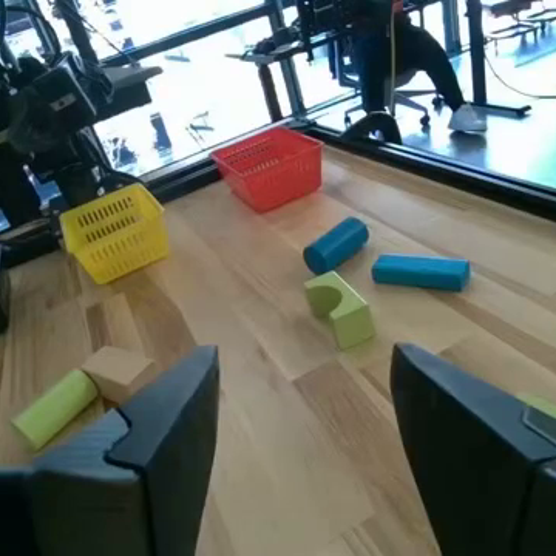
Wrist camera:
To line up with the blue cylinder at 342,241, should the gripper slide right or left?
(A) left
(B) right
(B) right
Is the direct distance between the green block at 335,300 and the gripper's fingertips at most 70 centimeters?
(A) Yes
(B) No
(A) Yes
